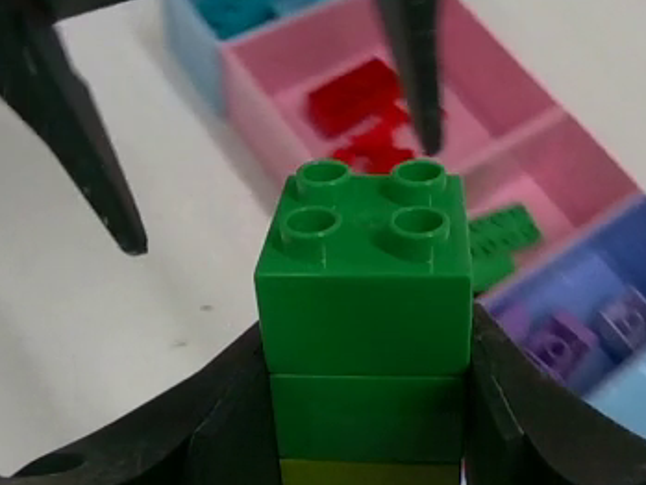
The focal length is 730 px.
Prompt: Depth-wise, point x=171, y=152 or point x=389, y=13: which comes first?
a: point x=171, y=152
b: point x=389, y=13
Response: b

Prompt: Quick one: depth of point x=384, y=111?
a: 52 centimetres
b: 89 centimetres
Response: a

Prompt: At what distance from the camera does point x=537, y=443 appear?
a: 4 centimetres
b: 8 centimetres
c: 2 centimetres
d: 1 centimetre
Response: b

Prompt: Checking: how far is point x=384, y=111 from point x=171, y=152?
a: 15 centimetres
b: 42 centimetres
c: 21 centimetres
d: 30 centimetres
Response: a

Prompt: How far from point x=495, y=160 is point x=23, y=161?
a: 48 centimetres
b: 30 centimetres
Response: b

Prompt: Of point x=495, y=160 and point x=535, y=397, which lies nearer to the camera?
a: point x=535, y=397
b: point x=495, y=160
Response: a

